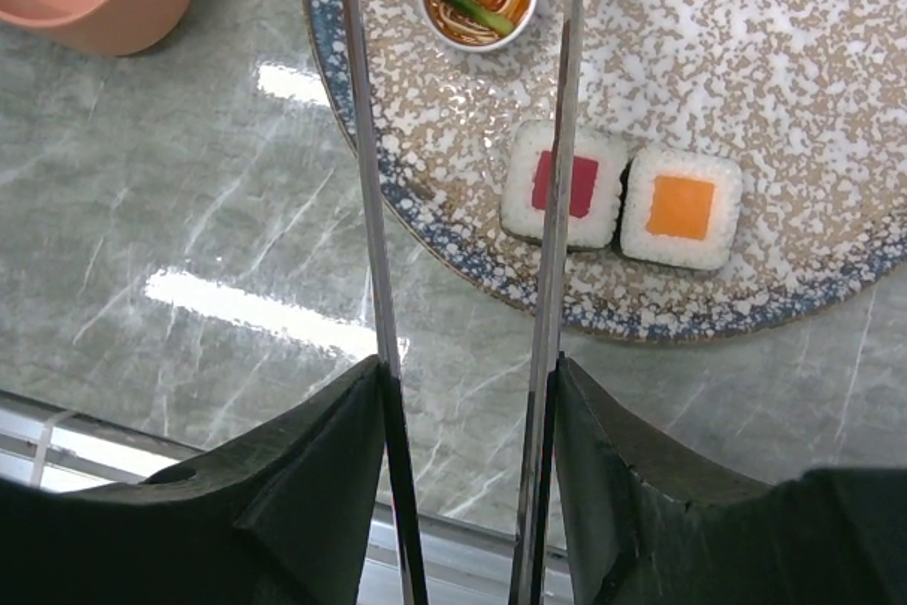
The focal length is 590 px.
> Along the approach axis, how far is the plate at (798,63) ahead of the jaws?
13.2 cm.
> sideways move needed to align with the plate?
12.3 cm right.
